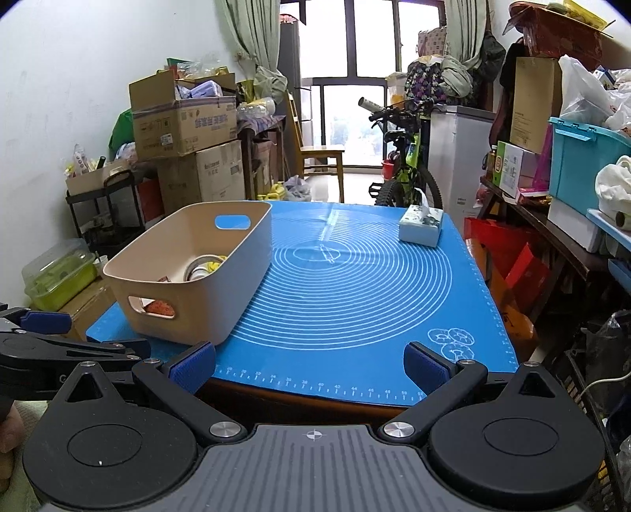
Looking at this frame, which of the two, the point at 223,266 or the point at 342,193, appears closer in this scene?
the point at 223,266

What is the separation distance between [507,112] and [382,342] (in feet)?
4.403

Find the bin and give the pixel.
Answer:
(185, 276)

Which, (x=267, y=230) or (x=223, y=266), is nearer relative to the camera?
(x=223, y=266)

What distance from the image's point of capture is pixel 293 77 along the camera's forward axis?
209.7 centimetres

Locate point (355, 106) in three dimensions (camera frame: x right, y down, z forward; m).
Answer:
(0.465, -1.932, 2.897)

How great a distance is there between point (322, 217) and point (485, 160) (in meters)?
1.166

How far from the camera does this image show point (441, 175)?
5.519ft

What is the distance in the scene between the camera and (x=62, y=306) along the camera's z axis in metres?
0.803

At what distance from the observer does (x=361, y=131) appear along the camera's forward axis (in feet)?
10.029

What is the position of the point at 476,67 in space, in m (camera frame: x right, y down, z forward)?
(1.161, -1.507, 1.463)

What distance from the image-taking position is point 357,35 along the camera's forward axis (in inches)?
94.93

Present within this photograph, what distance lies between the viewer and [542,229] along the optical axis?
0.748 metres

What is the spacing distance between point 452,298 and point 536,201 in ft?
2.532

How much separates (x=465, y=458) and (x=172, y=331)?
1.292 feet

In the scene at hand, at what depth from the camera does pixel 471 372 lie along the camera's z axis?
80mm

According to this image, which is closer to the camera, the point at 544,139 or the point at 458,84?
the point at 544,139

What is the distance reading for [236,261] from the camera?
0.384 metres
